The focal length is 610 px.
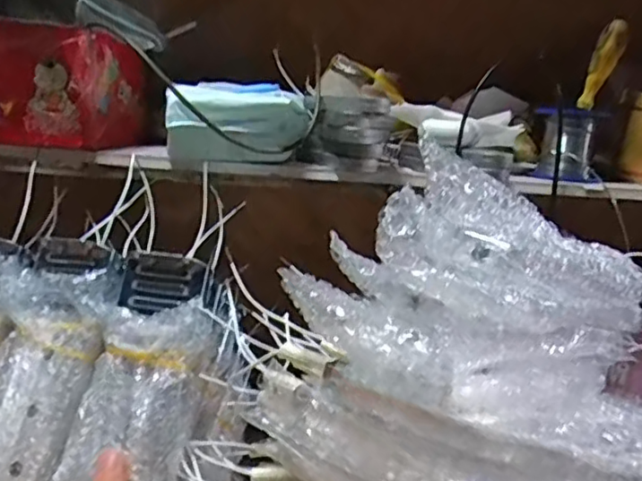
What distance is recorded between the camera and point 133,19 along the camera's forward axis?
0.540m

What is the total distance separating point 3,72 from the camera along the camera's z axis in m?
0.446

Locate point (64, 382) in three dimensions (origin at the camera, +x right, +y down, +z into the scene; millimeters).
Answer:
(-163, 91, 390)

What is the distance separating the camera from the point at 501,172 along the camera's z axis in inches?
17.87

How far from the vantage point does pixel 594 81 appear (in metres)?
0.525

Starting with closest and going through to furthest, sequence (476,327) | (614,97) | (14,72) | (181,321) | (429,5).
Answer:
(476,327)
(181,321)
(14,72)
(614,97)
(429,5)

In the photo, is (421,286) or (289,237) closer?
(421,286)

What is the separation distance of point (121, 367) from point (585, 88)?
444 millimetres

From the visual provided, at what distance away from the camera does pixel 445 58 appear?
0.777 meters

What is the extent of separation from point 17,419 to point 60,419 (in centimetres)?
2.4

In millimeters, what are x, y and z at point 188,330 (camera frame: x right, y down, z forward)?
(-86, 58, 397)

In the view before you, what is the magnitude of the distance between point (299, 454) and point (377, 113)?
270 mm

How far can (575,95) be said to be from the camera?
21.83 inches

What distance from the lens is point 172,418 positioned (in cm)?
37.1

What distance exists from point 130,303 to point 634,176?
0.436 metres

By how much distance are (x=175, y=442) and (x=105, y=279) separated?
12.1 cm

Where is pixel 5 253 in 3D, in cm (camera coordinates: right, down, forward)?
(-21.9, 0.9, 42.8)

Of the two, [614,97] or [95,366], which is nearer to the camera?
[95,366]

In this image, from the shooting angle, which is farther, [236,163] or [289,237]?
[289,237]

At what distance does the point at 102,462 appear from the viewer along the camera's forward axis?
1.214ft

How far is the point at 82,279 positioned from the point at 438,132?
11.23 inches

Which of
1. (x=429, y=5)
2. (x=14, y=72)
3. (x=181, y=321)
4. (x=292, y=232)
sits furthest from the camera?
(x=292, y=232)

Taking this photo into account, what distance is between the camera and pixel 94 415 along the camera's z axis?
1.265ft
